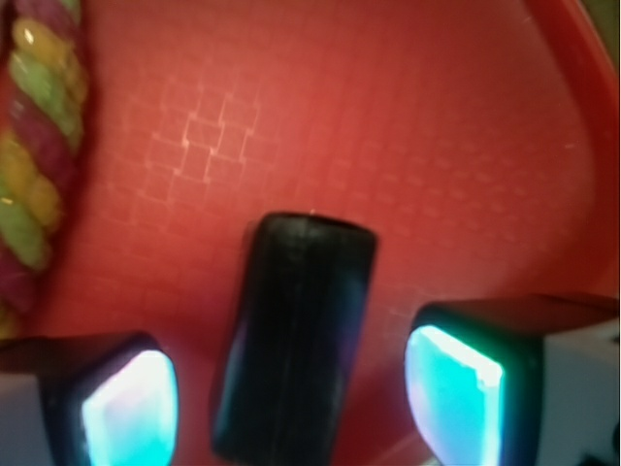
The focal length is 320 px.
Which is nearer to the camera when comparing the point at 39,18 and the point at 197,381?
the point at 39,18

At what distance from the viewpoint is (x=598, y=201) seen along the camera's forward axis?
0.109 m

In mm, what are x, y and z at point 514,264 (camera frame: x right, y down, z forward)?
(77, 9, 108)

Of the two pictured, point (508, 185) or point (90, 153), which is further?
point (508, 185)

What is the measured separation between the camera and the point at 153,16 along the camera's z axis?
8.4cm

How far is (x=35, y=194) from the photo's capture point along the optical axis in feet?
0.234

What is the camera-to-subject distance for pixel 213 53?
3.43 inches

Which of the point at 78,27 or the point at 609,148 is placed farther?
the point at 609,148

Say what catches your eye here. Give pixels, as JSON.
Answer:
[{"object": "black box", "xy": [296, 334]}]

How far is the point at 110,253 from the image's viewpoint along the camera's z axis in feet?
0.282

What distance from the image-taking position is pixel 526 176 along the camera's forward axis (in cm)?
10.7

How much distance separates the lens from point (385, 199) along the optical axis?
0.098 meters

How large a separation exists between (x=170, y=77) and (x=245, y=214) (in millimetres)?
43

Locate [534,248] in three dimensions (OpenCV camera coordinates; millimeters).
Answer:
(85, 4, 109)

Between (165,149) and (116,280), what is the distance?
0.126 feet

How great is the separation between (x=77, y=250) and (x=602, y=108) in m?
0.177

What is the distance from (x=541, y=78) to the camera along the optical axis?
10.5 centimetres

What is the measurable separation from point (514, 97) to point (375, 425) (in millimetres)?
120
